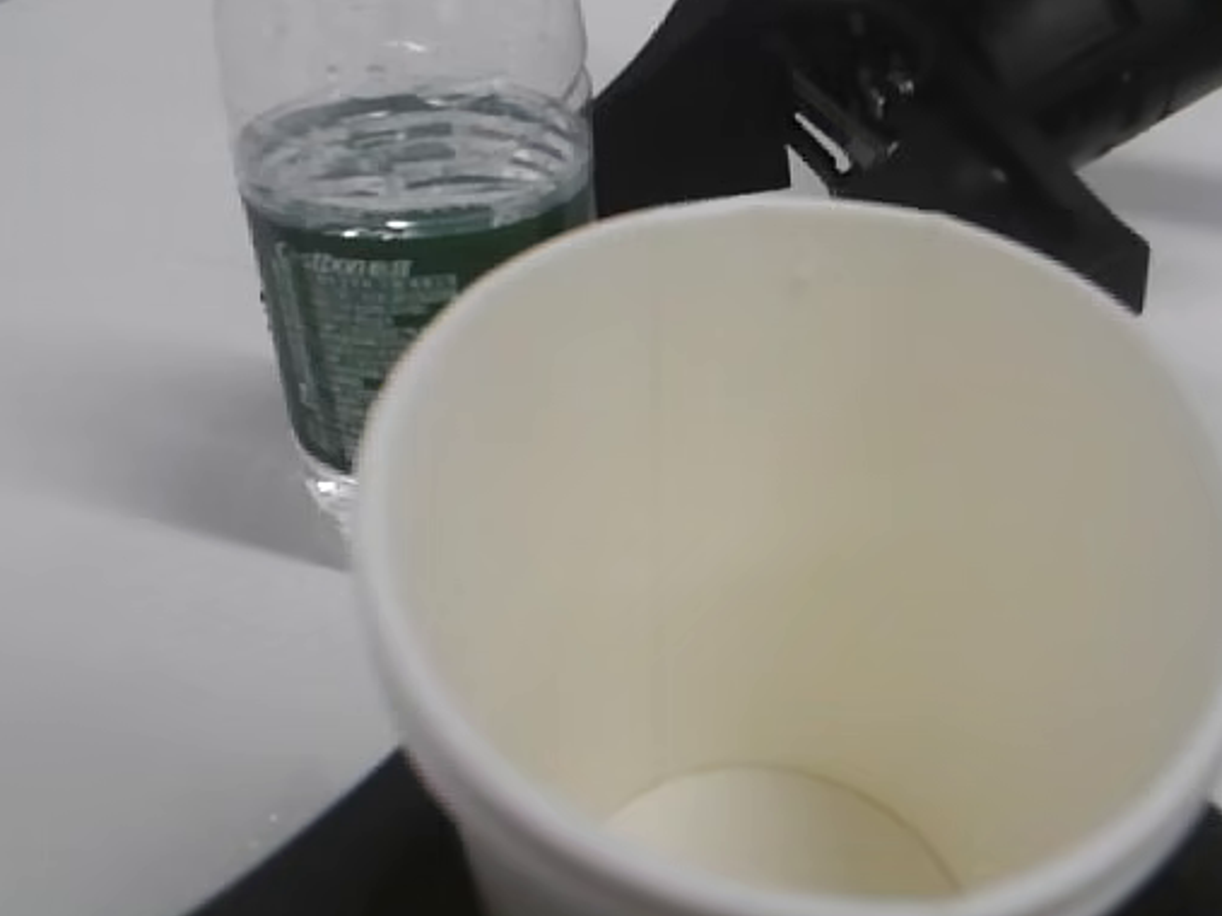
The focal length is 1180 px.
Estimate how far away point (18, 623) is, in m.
0.225
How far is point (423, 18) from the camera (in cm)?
18.4
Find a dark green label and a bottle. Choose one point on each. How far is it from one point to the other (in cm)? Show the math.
Dark green label: pixel (348, 300), depth ~ 19.4 cm
Bottle: pixel (403, 44), depth ~ 18.5 cm
Gap in the image plane ~ 4.0 cm
Depth gap = 19.4 - 18.5 = 0.9 cm
Total distance = sqrt(gap in the image plane**2 + depth gap**2) = sqrt(4.0**2 + 0.9**2) = 4.1 cm
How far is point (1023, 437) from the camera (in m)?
0.109
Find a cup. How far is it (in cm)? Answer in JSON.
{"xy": [803, 586], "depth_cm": 13.5}
